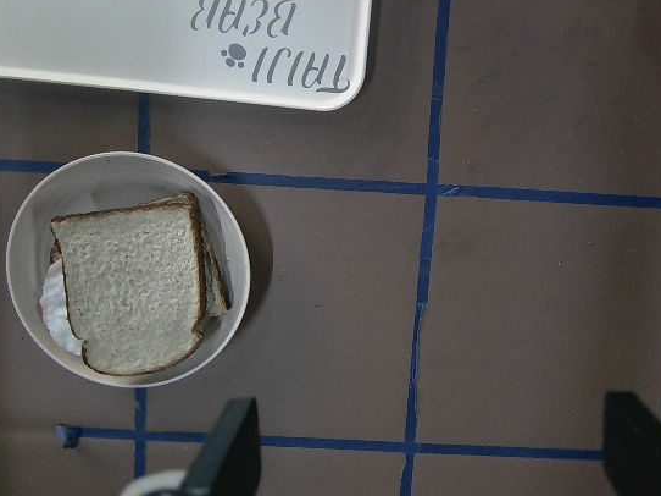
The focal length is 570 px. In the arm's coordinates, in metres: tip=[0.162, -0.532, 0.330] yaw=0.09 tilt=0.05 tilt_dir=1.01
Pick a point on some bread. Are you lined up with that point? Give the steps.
Bread: at (137, 263)
Spot straight below the gripper: (389, 241)
Offset right in the picture: about -0.207 m
Offset up in the picture: about -0.009 m
Picture right, in the arm's axes = (cos(yaw), sin(yaw)) = (cos(0.09), sin(0.09)) = (0.996, 0.090)
Picture up, in the arm's axes = (-sin(yaw), cos(yaw)) = (-0.090, 0.996)
Move = offset right * picture right + offset up * picture up = -0.207 * (0.996, 0.090) + (-0.009) * (-0.090, 0.996) = (-0.205, -0.028) m
New position = tip + move = (0.162, -0.532) + (-0.205, -0.028) = (-0.043, -0.560) m
Distance to move = sqrt((-0.205)^2 + (-0.028)^2) = 0.207 m
Lined up (within 0.02 m)? 0.207 >= 0.02, so no
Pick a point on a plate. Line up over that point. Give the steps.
Plate: at (110, 178)
Spot straight below the gripper: (389, 241)
Offset right in the picture: about -0.231 m
Offset up in the picture: about 0.059 m
Picture right, in the arm's axes = (cos(yaw), sin(yaw)) = (cos(0.09), sin(0.09)) = (0.996, 0.090)
Picture up, in the arm's axes = (-sin(yaw), cos(yaw)) = (-0.090, 0.996)
Move = offset right * picture right + offset up * picture up = -0.231 * (0.996, 0.090) + 0.059 * (-0.090, 0.996) = (-0.235, 0.038) m
New position = tip + move = (0.162, -0.532) + (-0.235, 0.038) = (-0.073, -0.494) m
Distance to move = sqrt((-0.235)^2 + 0.038^2) = 0.238 m
Lined up before moving (within 0.02 m)? 0.238 >= 0.02, so no
